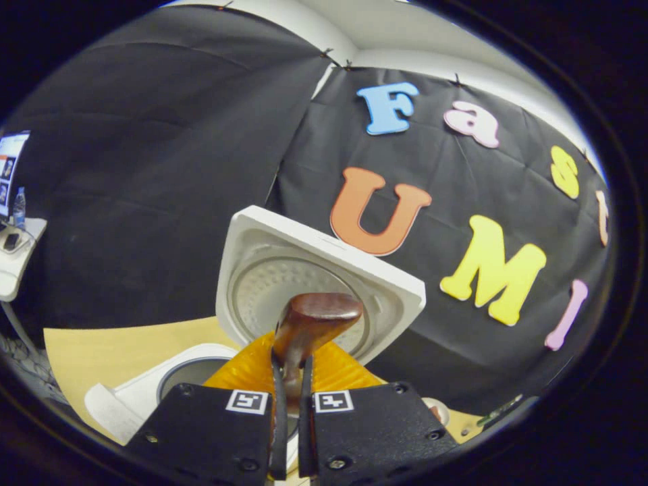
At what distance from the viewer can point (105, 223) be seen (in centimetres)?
56.4

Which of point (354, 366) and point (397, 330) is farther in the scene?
point (397, 330)

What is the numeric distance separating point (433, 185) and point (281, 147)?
57.6 centimetres

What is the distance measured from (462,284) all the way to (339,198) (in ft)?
1.787

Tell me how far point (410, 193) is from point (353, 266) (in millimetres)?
599

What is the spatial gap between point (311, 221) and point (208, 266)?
1.427 ft

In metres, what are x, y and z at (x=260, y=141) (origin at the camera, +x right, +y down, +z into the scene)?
(-0.224, -0.437, 0.708)

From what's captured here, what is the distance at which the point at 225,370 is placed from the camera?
0.267 ft

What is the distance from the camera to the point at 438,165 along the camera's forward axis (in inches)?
26.12

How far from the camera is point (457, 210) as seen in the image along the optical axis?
0.636 metres

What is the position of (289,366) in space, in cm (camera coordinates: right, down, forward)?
(-1.5, 7.3, 9.5)

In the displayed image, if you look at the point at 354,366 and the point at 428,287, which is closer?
the point at 354,366

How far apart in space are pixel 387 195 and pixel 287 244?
59.0cm

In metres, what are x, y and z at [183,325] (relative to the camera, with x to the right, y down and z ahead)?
(-0.401, 0.276, 0.495)

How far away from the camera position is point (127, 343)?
0.290 m

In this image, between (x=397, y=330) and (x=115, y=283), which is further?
(x=115, y=283)

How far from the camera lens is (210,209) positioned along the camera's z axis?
2.354 feet

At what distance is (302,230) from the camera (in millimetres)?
216

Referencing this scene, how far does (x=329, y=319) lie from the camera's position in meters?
0.075

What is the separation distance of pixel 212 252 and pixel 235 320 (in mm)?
567

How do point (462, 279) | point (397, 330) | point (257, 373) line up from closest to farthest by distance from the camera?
point (257, 373) → point (397, 330) → point (462, 279)

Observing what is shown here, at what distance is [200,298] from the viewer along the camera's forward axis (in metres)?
0.734

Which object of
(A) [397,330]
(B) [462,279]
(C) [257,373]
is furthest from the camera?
(B) [462,279]
